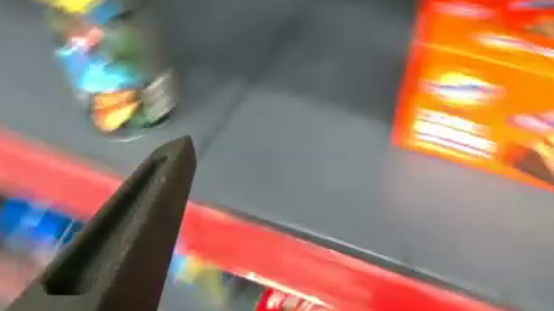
Pixel (481, 202) appears at a camera distance of 326 mm.
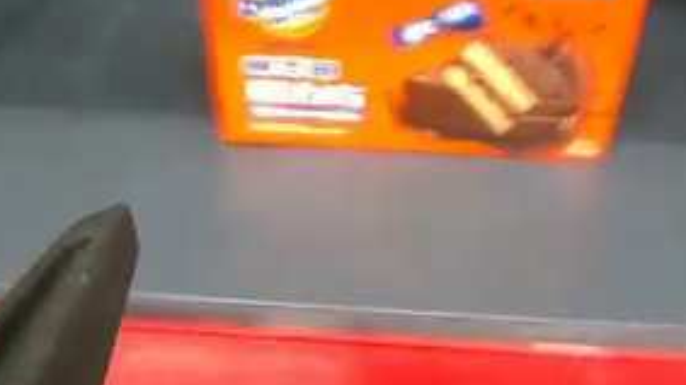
Pixel (566, 236) appears at a camera distance of 318 mm.
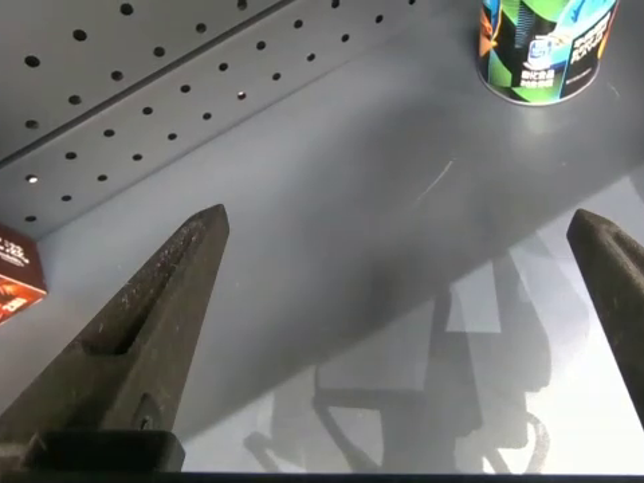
Pixel (114, 431) appears at a camera distance of 69 mm.
